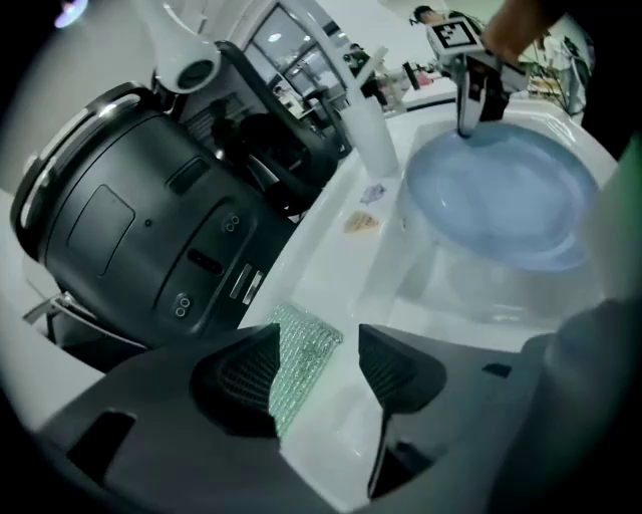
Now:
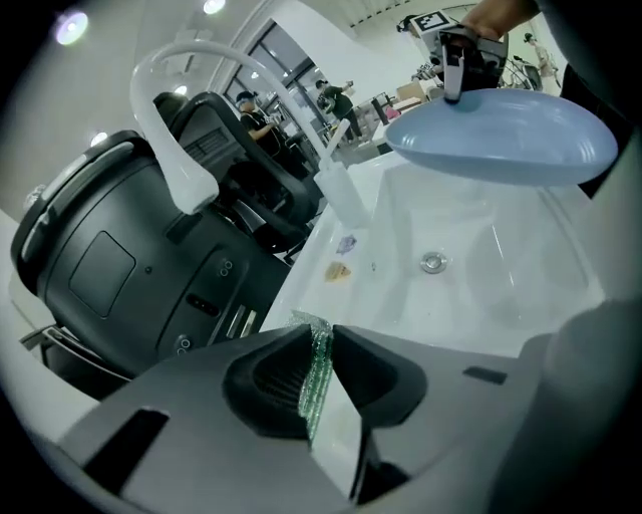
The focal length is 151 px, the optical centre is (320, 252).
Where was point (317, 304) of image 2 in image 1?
[333, 259]
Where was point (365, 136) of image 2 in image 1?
[391, 105]
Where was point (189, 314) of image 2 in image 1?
[189, 272]
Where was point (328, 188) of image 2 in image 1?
[355, 126]
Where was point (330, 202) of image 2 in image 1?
[356, 145]
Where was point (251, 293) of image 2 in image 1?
[258, 252]
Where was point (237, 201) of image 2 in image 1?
[249, 156]
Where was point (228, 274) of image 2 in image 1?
[234, 230]
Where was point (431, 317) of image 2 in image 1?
[460, 294]
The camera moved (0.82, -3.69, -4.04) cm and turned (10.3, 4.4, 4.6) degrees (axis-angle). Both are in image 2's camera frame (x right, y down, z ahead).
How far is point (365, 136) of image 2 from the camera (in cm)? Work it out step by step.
In image 1: (391, 105)
Lens distortion: too large to triangulate
Depth ≈ 300.1 cm
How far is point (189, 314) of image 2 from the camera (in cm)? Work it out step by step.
In image 1: (189, 272)
Lens distortion: too large to triangulate
Depth ≈ 28.1 cm
